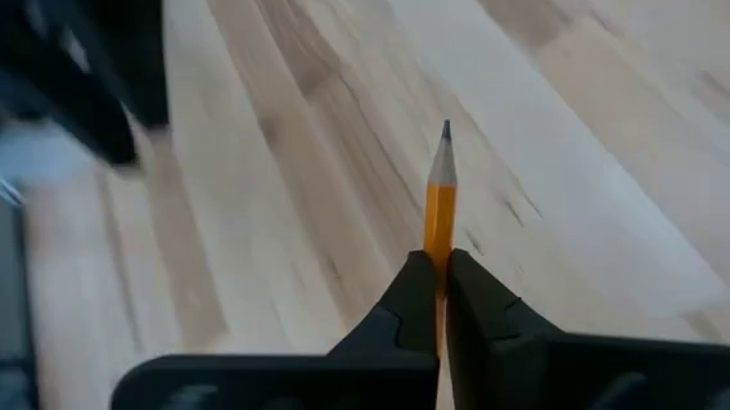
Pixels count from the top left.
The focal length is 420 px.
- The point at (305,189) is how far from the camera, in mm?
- 295mm.
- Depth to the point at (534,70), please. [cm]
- 22.9cm.
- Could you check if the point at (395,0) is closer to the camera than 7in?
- No.
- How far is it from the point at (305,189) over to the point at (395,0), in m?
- 0.145m.
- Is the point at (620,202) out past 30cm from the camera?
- No.
